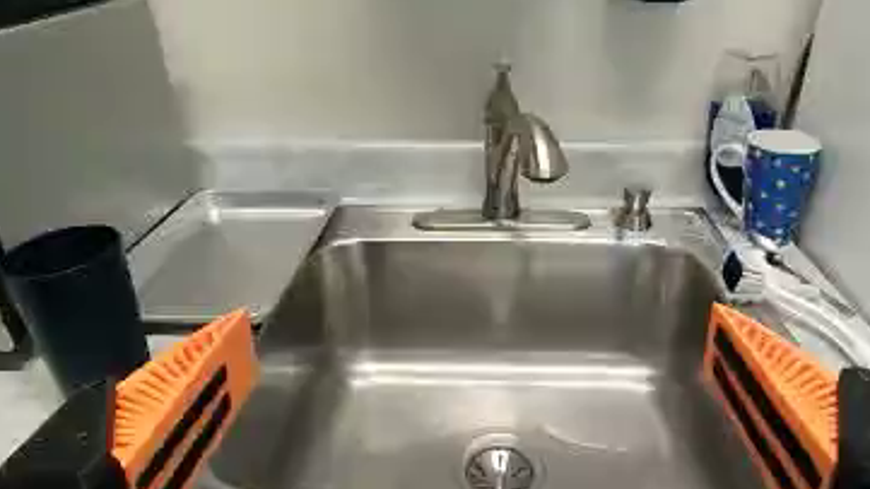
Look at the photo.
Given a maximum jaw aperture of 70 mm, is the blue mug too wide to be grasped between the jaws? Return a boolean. True
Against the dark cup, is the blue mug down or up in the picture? Up
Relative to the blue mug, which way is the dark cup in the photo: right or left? Left
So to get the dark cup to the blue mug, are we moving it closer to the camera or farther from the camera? Farther
